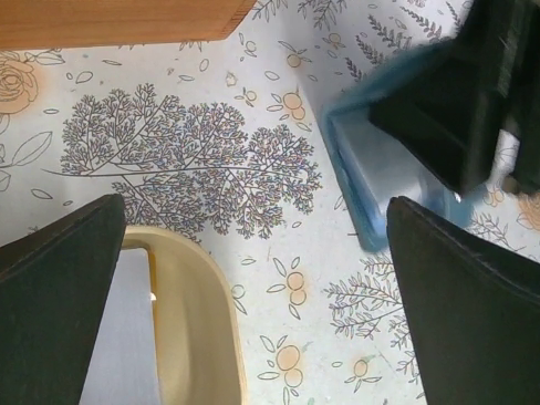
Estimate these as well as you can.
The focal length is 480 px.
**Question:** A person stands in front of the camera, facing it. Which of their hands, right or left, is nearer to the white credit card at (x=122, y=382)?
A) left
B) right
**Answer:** B)

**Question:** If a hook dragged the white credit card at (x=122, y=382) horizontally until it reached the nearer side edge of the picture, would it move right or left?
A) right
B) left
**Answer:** B)

